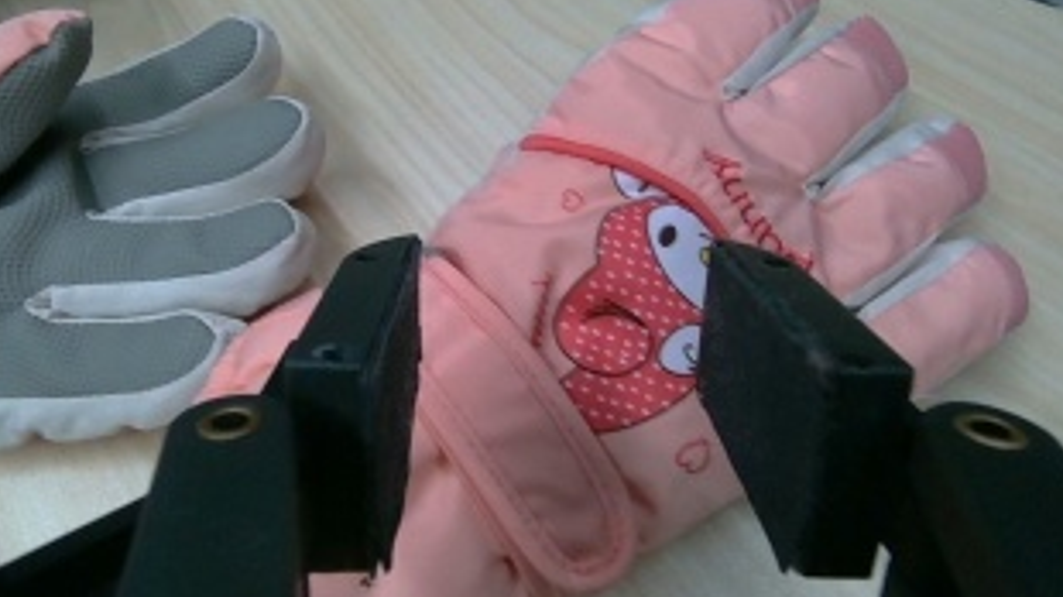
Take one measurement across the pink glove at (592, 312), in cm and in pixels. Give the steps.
Physical span ≈ 8.0 cm
Edge pixels: (498, 170), (722, 507)
Span in the image = √((722 - 498)² + (507 - 170)²) = 405 px
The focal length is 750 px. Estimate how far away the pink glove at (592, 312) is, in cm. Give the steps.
Depth = focal length × physical span / span in the image = 750 × 8.0 / 405 = 14.8 cm
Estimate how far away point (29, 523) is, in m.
0.18
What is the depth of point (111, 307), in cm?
18.3
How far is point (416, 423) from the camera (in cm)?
12.8
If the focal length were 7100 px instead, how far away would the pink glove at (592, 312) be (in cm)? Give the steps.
Depth = focal length × physical span / span in the image = 7100 × 8.0 / 405 = 140.2 cm
